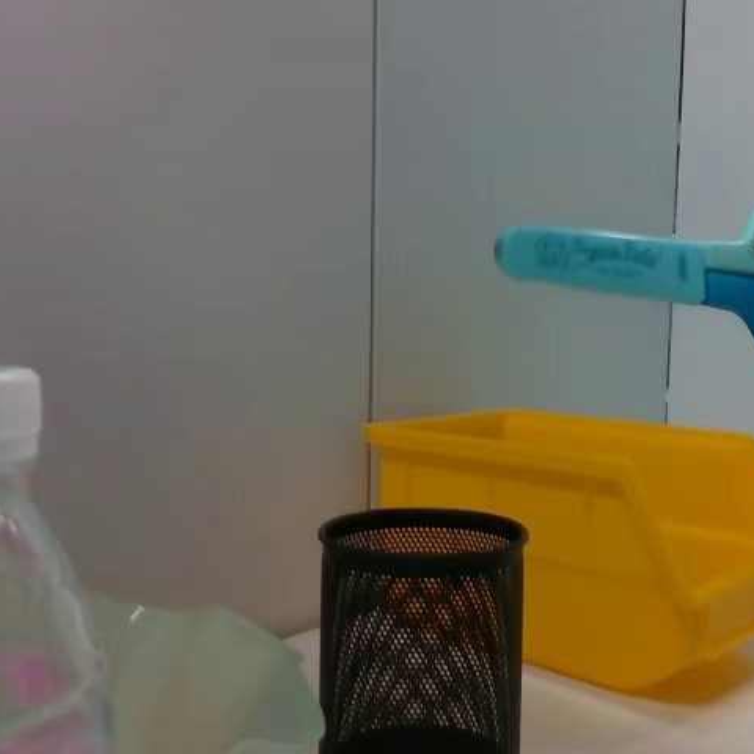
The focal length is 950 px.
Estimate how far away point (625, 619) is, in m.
0.47
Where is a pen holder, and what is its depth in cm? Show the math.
Pixel: (421, 629)
Edges: (321, 630), (522, 630)
Span in the image = 522 - 321 = 201 px
Physical span ≈ 7.5 cm
Distance from the camera = focal length * physical span / span in the image = 950 * 7.5 / 201 = 35.4 cm
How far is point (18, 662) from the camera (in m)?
0.18
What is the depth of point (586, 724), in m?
0.44
